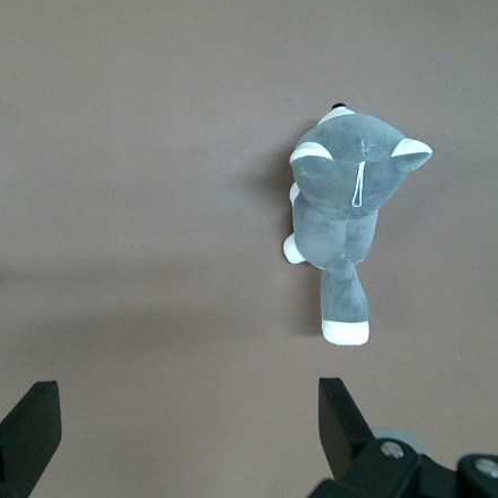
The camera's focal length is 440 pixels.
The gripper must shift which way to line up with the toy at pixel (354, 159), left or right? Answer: It's right for the toy at pixel (354, 159).
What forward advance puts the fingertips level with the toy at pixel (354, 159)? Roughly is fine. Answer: Roughly 11 in.
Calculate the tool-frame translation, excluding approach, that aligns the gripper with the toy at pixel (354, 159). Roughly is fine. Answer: Move 6 in to the right and 4 in up.
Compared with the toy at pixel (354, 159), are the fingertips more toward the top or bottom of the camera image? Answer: The fingertips are closer to the bottom edge than the toy at pixel (354, 159).
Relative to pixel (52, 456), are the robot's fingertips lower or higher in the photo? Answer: The robot's fingertips are higher in the photo.
